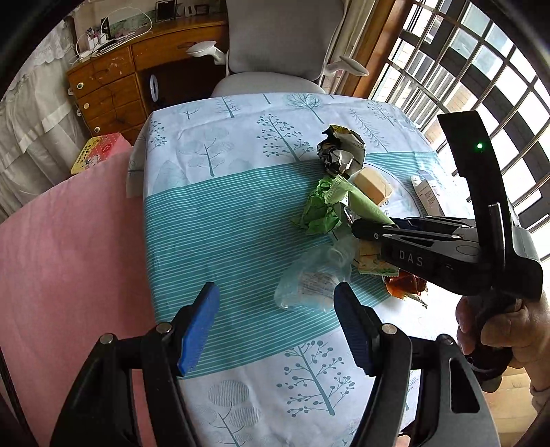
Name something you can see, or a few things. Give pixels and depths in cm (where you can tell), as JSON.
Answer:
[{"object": "clear plastic bag", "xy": [309, 282]}, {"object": "grey chair", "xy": [275, 41]}, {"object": "wooden desk", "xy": [113, 79]}, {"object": "tree-print tablecloth", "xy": [223, 224], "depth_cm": 24.7}]

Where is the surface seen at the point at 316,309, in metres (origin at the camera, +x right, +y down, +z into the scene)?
(0.047, 0.086, 0.221)

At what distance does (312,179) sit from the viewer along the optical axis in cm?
29.6

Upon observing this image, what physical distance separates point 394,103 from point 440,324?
98.5cm

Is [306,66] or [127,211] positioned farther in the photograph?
[306,66]

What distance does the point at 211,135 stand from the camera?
30.4cm

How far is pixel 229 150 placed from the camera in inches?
11.64

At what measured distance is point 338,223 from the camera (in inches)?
9.22

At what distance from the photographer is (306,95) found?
0.395 metres

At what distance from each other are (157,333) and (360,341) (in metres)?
0.085

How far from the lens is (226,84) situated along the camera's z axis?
2.262ft

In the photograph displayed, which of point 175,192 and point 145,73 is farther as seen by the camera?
point 145,73

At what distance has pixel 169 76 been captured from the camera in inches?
30.60

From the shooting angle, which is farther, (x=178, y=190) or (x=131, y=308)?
(x=131, y=308)

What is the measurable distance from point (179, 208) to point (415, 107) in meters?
0.982

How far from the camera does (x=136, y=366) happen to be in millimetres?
59

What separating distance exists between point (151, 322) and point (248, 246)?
237 mm

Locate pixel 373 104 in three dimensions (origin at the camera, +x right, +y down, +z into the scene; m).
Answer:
(0.269, -0.348, 0.448)
